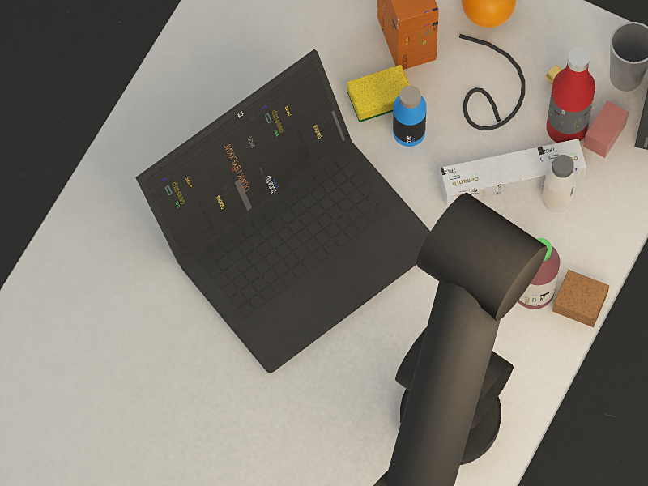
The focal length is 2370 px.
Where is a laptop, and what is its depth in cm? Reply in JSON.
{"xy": [282, 215], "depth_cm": 341.1}
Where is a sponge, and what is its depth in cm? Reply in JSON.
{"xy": [377, 92], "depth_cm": 346.0}
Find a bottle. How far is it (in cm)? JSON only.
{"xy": [560, 184], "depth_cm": 333.2}
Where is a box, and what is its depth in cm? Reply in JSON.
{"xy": [410, 30], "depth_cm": 339.3}
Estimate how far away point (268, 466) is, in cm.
328.7
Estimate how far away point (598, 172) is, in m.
3.440
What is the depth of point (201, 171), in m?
3.307
